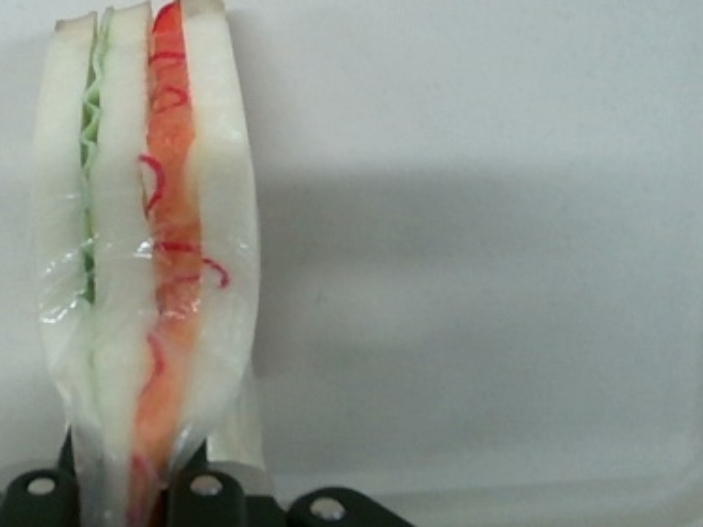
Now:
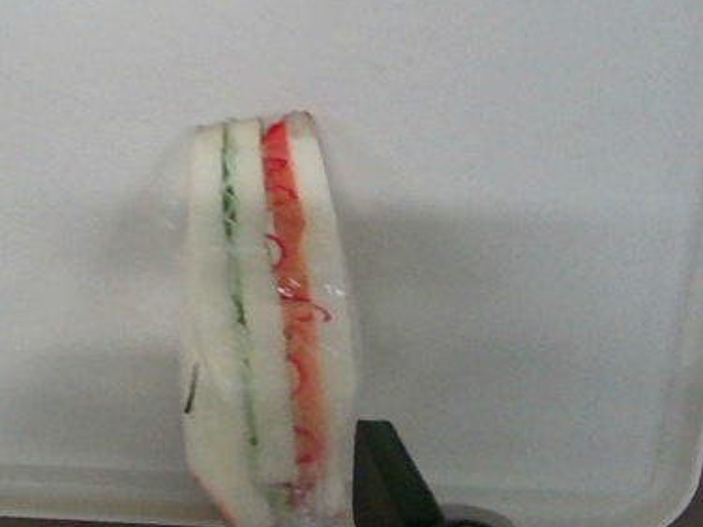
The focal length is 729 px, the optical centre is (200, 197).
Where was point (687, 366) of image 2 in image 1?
out of view
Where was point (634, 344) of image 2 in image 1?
[664, 287]
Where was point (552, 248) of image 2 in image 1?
[550, 178]
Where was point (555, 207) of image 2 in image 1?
[549, 124]
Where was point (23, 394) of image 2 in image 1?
out of view
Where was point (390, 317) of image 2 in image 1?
[356, 288]
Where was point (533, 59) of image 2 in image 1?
out of view
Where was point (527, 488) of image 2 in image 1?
[549, 481]
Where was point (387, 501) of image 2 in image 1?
on the gripper
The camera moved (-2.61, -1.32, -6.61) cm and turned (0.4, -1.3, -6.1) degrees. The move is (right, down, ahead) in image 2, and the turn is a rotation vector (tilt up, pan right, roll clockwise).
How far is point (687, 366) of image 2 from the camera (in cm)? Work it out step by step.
Match in image 1: out of view, so can't triangulate
Estimated depth ≈ 30.1 cm
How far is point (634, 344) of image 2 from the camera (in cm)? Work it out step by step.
Match in image 1: (664, 287)
Lens distortion: small
Corrected for the turn = (664, 287) rotated by (-0.4, 1.3, 6.1) degrees = (675, 344)
Parallax in x = 675 − 634 = 41 px
Pixels from centre = 675 − 200 = 475 px
Depth = (focal length × move right − pixels from centre × move ahead) / parallax = (729 × (-2.61) − 475 × (-6.61)) / 41 = (-1902.69 − (-3139.75)) / 41 = 1237.06 / 41 = 30.2 cm
